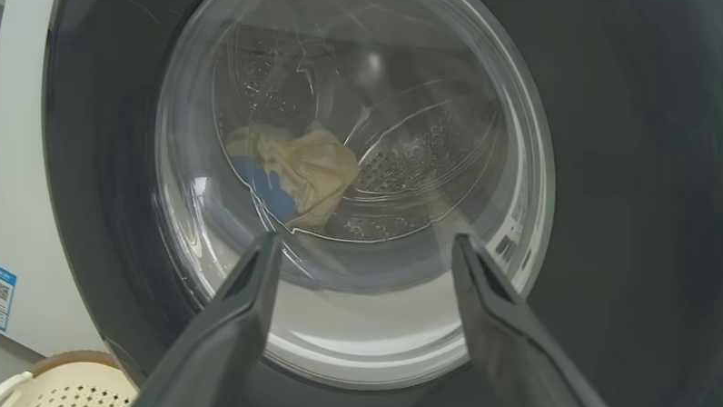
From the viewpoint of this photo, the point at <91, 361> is 0.46 meters away.
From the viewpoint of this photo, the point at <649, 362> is 0.22 meters away.
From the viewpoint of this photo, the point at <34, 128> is 0.39 meters away.
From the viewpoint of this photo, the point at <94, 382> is 0.48 meters away.
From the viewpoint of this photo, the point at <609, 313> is 0.23 meters away.
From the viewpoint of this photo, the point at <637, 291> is 0.22 meters away.
